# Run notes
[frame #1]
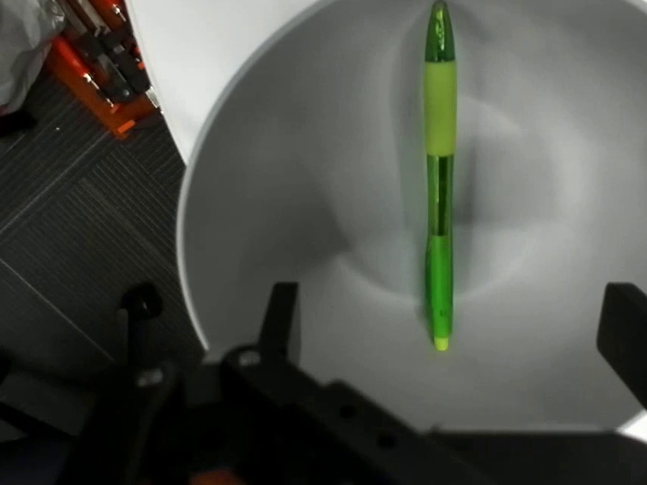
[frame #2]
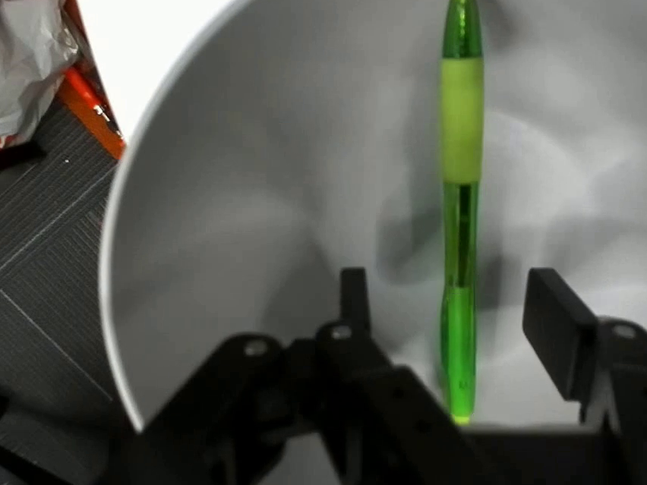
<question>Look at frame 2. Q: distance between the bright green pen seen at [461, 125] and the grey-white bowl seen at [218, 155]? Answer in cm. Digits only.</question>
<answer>6.2</answer>
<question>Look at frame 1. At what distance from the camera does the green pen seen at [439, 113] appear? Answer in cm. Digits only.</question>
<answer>18.9</answer>
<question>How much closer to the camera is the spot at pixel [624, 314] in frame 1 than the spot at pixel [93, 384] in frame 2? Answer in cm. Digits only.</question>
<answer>95.0</answer>
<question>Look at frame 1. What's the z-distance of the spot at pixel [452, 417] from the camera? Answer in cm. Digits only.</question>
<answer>24.0</answer>
